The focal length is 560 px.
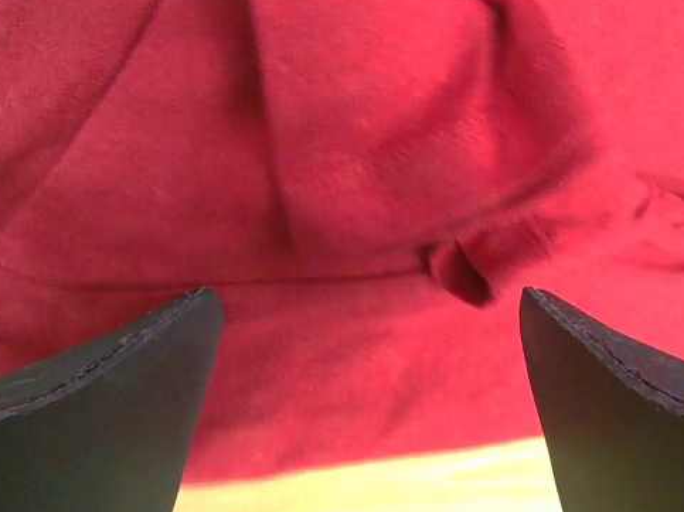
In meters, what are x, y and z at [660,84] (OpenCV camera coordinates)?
(0.112, -0.061, 0.183)

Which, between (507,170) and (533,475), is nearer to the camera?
(507,170)

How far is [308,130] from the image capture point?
0.492 ft

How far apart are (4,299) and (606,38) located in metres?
0.19

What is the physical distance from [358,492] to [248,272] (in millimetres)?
103

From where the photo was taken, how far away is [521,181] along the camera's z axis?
0.17 meters

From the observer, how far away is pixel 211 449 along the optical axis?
0.18 m

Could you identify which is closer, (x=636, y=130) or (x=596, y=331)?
(x=596, y=331)

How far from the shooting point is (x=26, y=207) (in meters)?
0.14

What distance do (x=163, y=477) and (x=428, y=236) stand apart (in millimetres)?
98

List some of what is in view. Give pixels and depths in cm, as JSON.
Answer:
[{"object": "cloth", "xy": [387, 105], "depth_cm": 15.4}]

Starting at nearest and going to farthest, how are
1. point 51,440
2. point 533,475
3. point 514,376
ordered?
point 51,440, point 514,376, point 533,475

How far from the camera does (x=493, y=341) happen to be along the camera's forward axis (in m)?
0.20

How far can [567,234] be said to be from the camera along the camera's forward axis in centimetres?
18.3

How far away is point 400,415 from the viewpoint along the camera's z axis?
202 mm

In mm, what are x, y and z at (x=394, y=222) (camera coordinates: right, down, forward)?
(16, -10, 166)

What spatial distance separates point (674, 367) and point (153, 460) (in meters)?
0.10

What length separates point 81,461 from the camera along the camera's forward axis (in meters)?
0.09
